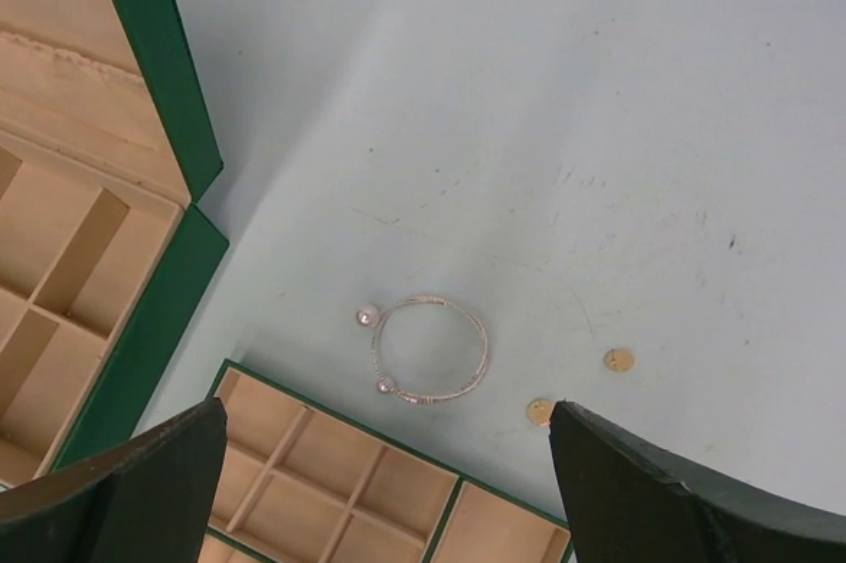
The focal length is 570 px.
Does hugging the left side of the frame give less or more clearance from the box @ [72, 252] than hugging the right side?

Less.

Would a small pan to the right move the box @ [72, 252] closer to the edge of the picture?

Yes.

